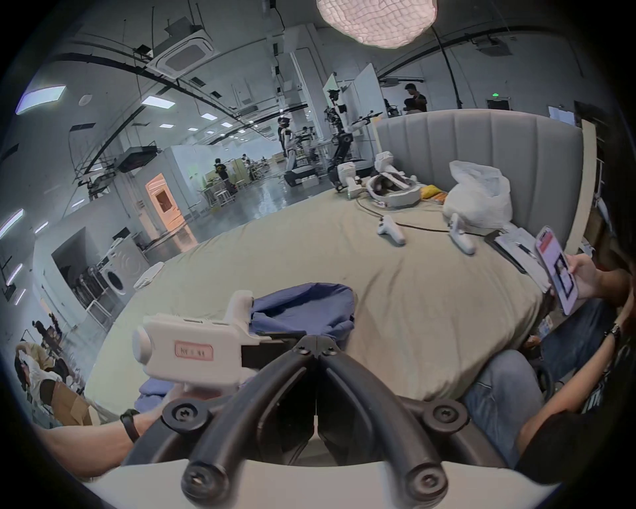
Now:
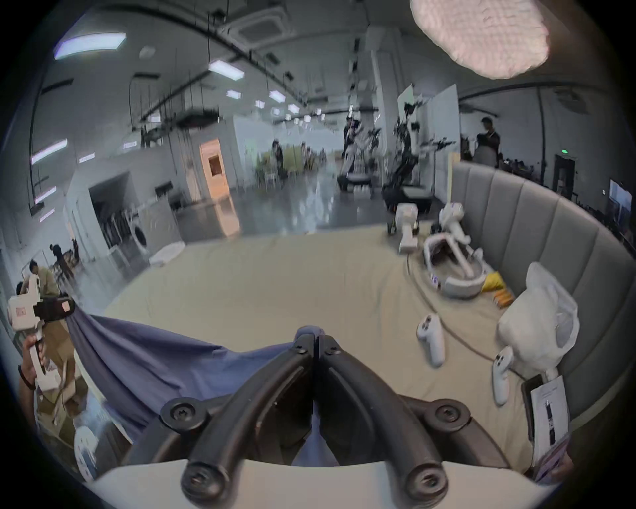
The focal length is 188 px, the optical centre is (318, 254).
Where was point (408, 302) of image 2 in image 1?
[364, 221]
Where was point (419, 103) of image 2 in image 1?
[343, 88]
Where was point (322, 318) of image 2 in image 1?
[301, 251]
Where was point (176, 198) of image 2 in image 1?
[136, 240]
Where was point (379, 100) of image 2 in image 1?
[306, 95]
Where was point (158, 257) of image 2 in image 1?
[141, 279]
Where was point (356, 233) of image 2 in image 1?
[311, 200]
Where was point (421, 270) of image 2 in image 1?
[370, 202]
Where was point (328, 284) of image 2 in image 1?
[299, 232]
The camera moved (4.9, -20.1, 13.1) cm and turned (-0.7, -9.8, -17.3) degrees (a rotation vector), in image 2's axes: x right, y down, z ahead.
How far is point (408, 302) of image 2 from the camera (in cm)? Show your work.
Same point in image 1: (364, 221)
Lens distortion: too large to triangulate
Depth by eye ≈ 50.9 cm
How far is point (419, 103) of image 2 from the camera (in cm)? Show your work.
Same point in image 1: (343, 88)
Lens distortion: too large to triangulate
Depth by eye ≈ 254.6 cm
